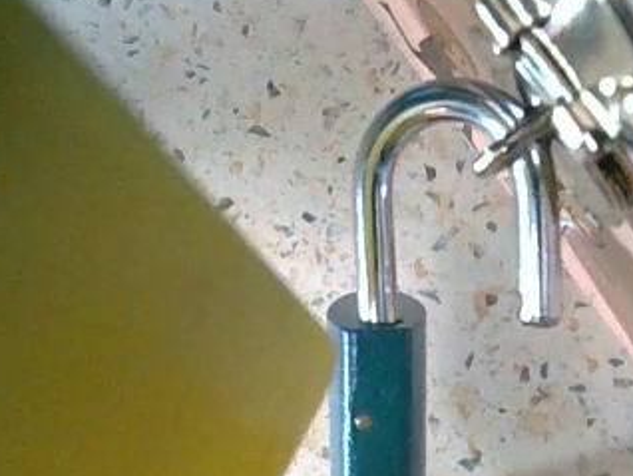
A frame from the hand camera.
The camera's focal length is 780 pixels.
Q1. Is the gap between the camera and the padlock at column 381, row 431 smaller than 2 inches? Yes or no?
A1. no

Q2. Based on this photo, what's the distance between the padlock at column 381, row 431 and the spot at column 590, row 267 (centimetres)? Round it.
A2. 4 centimetres

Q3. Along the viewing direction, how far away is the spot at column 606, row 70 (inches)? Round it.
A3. 2 inches

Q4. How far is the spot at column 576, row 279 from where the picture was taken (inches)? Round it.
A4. 5 inches

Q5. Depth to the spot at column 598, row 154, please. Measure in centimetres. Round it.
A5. 6 centimetres

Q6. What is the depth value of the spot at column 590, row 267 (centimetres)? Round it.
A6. 10 centimetres

